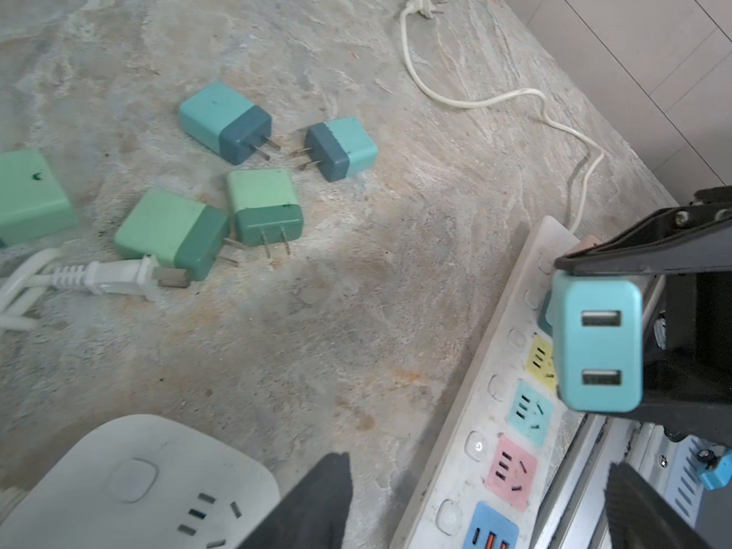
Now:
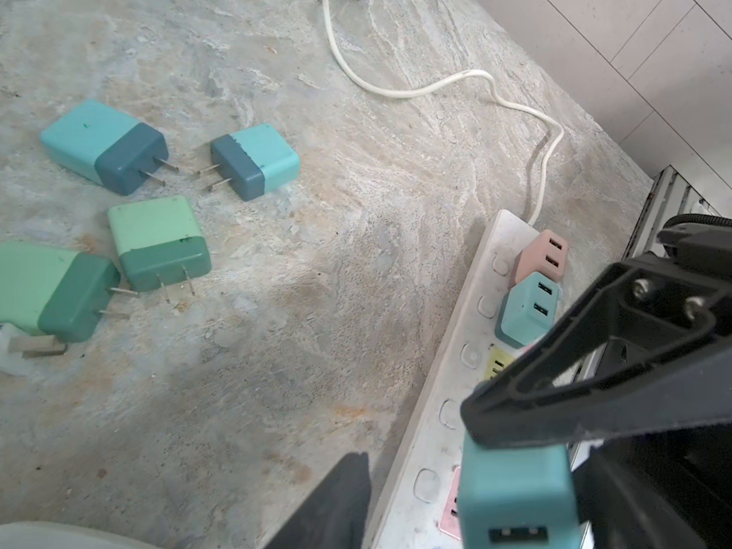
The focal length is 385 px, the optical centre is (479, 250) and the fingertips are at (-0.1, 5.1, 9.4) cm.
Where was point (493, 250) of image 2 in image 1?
[538, 250]
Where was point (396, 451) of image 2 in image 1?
[447, 415]
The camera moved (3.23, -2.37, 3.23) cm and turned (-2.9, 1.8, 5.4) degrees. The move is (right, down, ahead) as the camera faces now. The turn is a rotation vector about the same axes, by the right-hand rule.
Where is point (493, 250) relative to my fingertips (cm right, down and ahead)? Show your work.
Match in image 1: (538, 250)
Lens distortion: small
Corrected for the turn = (538, 250) rotated by (2.9, -1.8, -5.4) degrees = (525, 226)
Disparity in x = 525 − 493 = 32 px
Pixels from centre = 525 − 479 = 46 px
Depth = (focal length × move right − pixels from centre × move ahead) / disparity = (385 × 3.23 − 46 × 3.23) / 32 = (1243.55 − 148.58) / 32 = 1094.97 / 32 = 34.2 cm
Right of the camera = (x − centre x) × depth / focal length = (493 − 479) × 34.2 / 385 = 1.2 cm
Down from the camera = (y − centre y) × depth / focal length = (250 − 250) × 34.2 / 385 = 0.0 cm
From the fingertips = (right, down, depth) − fingertips = (1.2, 0.0, 34.2) − (-0.1, 5.1, 9.4) = (1.3, -5.1, 24.8) cm
If I closed now, would that point be between the fingertips? no
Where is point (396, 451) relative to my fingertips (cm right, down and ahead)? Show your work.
Match in image 1: (447, 415)
Lens distortion: small
Corrected for the turn = (447, 415) rotated by (2.9, -1.8, -5.4) degrees = (450, 396)
Disparity in y = 396 − 451 = -55 px
Pixels from centre = 396 − 250 = 146 px
Depth = (focal length × move down − pixels from centre × move ahead) / disparity = (385 × (-2.37) − 146 × 3.23) / (-55) = (-912.45 − 471.58) / (-55) = -1384.03 / (-55) = 25.2 cm
Right of the camera ≈ -5.3 cm
Down from the camera ≈ 12.2 cm
From the fingertips = (right, down, depth) − fingertips = (-5.3, 12.2, 25.2) − (-0.1, 5.1, 9.4) = (-5.2, 7.1, 15.8) cm
If I closed now, would that point be between the fingertips? no
